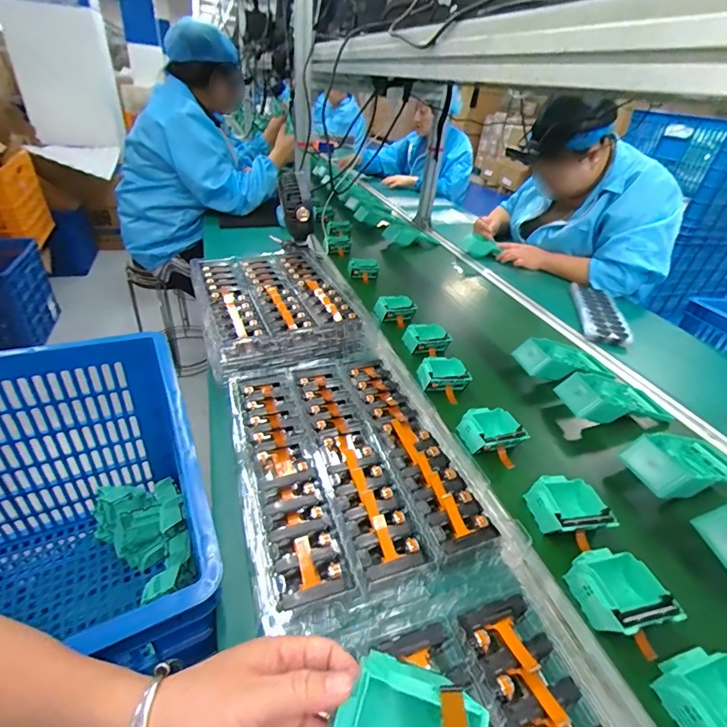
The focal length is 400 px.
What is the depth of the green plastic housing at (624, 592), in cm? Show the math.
Endpoints: (580, 553), (636, 634)
Physical size ~ 9.9 cm
Size in pixels = sqrt((636 - 580)**2 + (634 - 553)**2) = 98 px
Depth = focal length * physical size / size in pixels = 400 * 9.9 / 98 = 40.4 cm
